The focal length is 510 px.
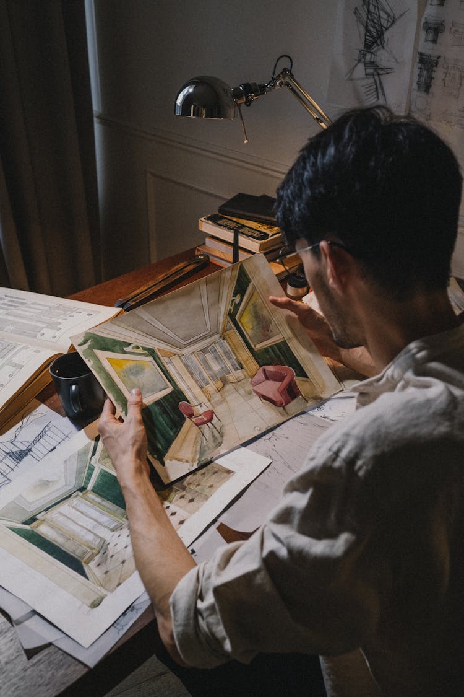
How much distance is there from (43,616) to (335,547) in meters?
0.34

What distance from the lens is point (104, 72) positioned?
6.70ft

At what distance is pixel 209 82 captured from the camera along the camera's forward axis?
1.01m

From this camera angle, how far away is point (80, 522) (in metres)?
0.68

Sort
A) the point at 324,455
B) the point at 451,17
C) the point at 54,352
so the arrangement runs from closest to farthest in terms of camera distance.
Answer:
the point at 324,455 < the point at 54,352 < the point at 451,17

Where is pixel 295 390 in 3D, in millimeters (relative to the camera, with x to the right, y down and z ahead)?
(114, 76, 917)

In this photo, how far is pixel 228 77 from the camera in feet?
5.28

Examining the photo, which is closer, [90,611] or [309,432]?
[90,611]

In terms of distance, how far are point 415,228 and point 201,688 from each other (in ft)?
2.30

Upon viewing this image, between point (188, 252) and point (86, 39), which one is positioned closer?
point (188, 252)

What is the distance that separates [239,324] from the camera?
0.95m

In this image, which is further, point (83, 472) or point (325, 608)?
point (83, 472)

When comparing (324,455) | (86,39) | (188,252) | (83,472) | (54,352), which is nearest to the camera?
(324,455)

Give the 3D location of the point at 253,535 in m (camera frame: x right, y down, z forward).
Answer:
(0.02, 0.20, 0.54)

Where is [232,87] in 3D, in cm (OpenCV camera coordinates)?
(0, -83, 162)

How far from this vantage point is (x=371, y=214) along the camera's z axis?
1.89ft

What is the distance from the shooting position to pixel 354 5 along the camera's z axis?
1.26 meters

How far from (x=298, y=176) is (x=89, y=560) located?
549 mm

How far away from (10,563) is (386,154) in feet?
2.15

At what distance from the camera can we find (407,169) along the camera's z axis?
1.86 ft

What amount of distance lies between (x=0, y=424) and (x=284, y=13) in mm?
1296

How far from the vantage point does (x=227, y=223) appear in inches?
53.4

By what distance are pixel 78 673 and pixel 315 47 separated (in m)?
1.48
